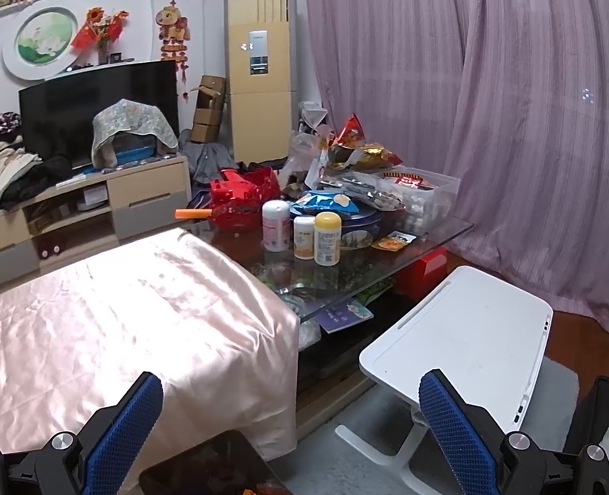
Operator: What distance is the spot at <105, 222> from the camera at? Don't use digits.
Robot: Five feet.
Operator: Compared with the spot at <308, 363>, is the spot at <285, 116> closer to the camera? Yes or no?
Robot: No.
Operator: Tell me if the spot at <226, 236> is beyond 3.3 feet from the camera. Yes or no?
Robot: No.
Operator: Is it the case that the spot at <210, 90> is closer to the camera than the spot at <269, 173>? Yes or no?
Robot: No.
Operator: Find the depth of the spot at <147, 174>. Don't use digits.
Robot: Five feet.
Operator: what's the real distance the spot at <105, 222> to the spot at <285, 116>
Don't use digits.
Robot: Four feet.
